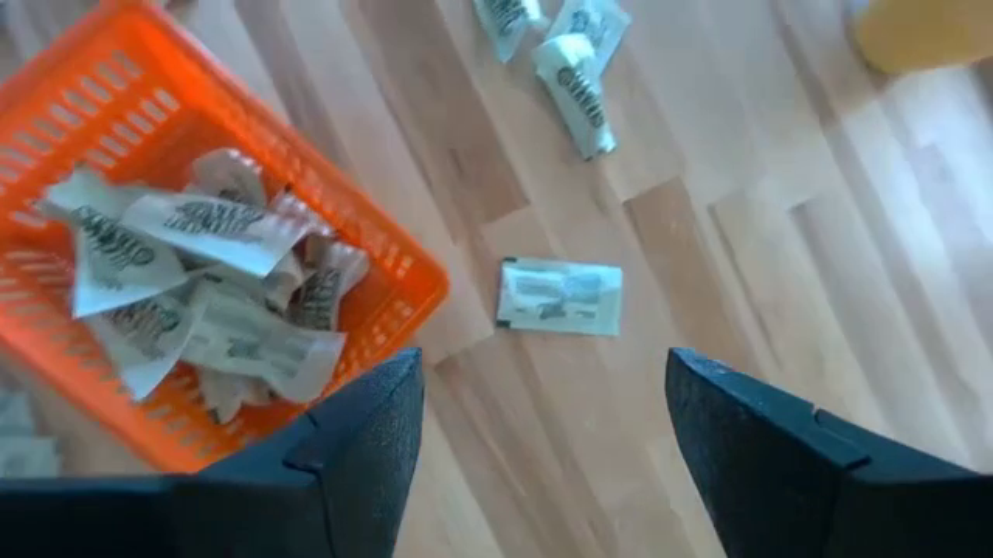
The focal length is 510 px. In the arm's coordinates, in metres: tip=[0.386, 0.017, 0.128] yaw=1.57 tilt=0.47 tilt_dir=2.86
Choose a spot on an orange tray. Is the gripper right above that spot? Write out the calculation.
Orange tray: pixel (126, 101)
Spot straight below the gripper: (487, 343)
Gap right in the image ~ -0.147 m
Gap up in the image ~ 0.096 m
Image right, in the arm's axes = (cos(yaw), sin(yaw)) = (cos(1.57), sin(1.57)) = (0.001, 1.000)
Image up, in the arm's axes = (-sin(yaw), cos(yaw)) = (-1.000, 0.001)
Move = gap right * image right + gap up * image up = -0.147 * (0.001, 1.000) + 0.096 * (-1.000, 0.001) = (-0.096, -0.147) m
Target = tip + move = (0.386, 0.017) + (-0.096, -0.147) = (0.290, -0.130) m
Distance to move = sqrt((-0.096)**2 + (-0.147)**2) = 0.176 m
Lined up (within 0.02 m)? 0.176 >= 0.02, so no
